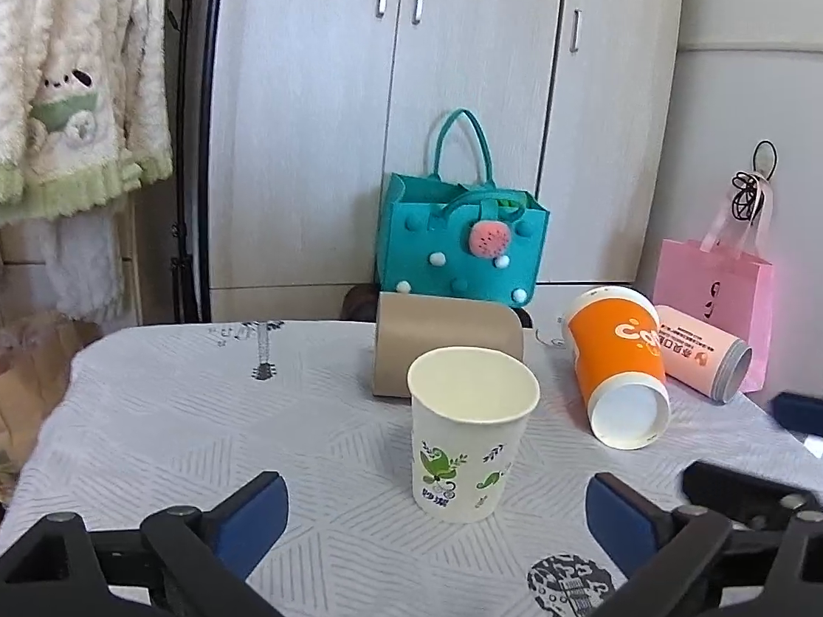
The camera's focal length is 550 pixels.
[request] Which way should the camera pan to bring the pink paper gift bag located at (x=721, y=283) to the middle of the frame: left or right?
[reply] Right
[request] If they were matching objects, which would take up fewer pixels in this wrist-camera shot, the paper cup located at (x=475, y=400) or the teal felt handbag?
[reply] The teal felt handbag
[request] Suppose the pink paper gift bag located at (x=721, y=283) gets flicked horizontally so it leaves the picture as soon as possible. Does it go right or left?
[reply] Right
[request] In a depth visualization where nearer surfaces are drawn brighter, which would appear darker, the paper cup or the teal felt handbag?
[reply] The teal felt handbag
